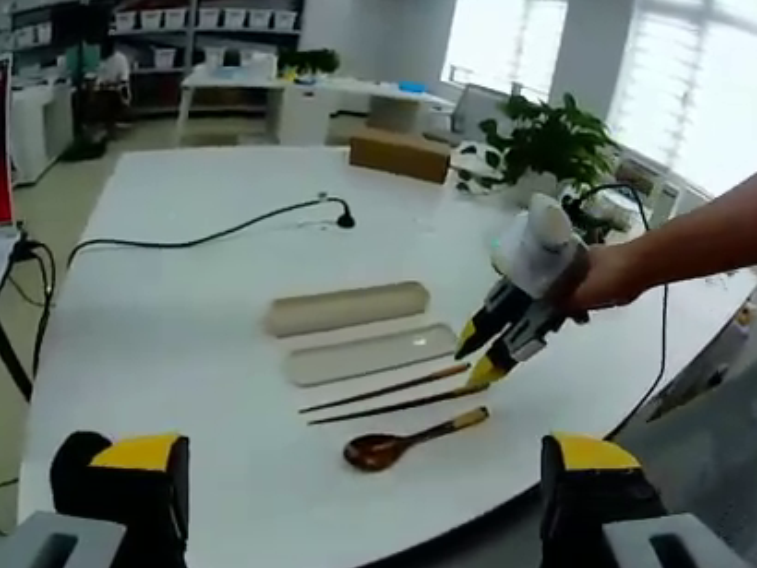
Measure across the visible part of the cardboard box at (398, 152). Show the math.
Physical size ~ 30.8 cm
Opposite edges: (349, 142), (448, 164)
Size in pixels = sqrt((448 - 349)**2 + (164 - 142)**2) = 101 px
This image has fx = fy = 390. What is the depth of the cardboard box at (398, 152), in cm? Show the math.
Depth = focal length * physical size / size in pixels = 390 * 30.8 / 101 = 118.9 cm
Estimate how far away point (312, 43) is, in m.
5.199
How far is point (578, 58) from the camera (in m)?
2.783
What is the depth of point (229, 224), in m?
0.725
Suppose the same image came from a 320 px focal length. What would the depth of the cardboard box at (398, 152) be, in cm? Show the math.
Depth = focal length * physical size / size in pixels = 320 * 30.8 / 101 = 97.6 cm
